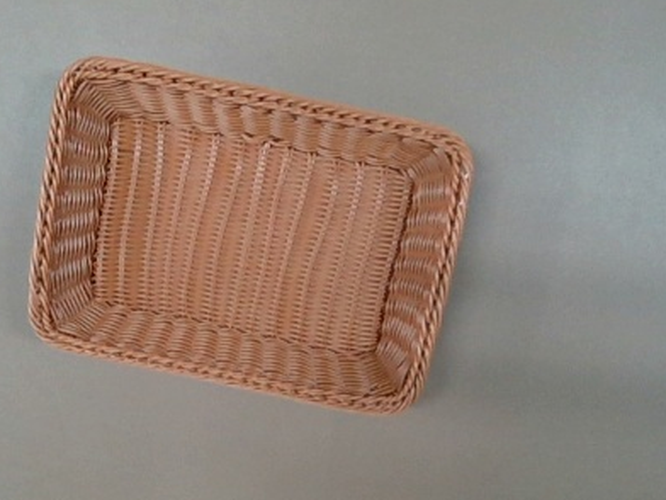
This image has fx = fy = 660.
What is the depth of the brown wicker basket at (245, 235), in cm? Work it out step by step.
Real size ~ 34.4 cm
Edges: (42, 193), (447, 279)
Size in pixels = sqrt((447 - 42)**2 + (279 - 193)**2) = 414 px
Distance from the camera = focal length * real size / size in pixels = 660 * 34.4 / 414 = 54.8 cm
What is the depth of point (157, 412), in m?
0.64
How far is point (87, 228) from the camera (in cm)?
59.5
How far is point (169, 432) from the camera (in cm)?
64.3
